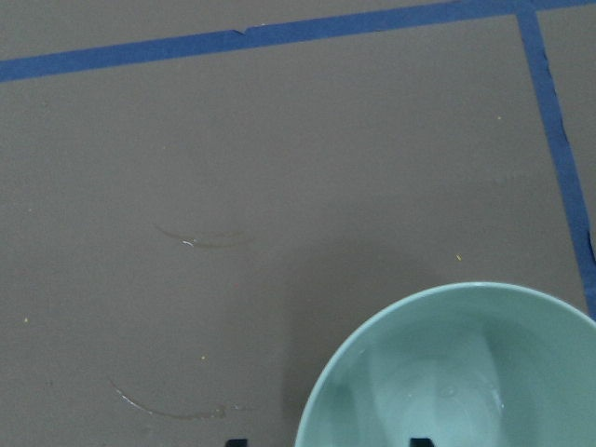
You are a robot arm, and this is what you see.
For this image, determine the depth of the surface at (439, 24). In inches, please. 7.9
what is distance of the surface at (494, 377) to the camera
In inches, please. 7.0
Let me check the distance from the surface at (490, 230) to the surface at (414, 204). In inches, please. 1.4
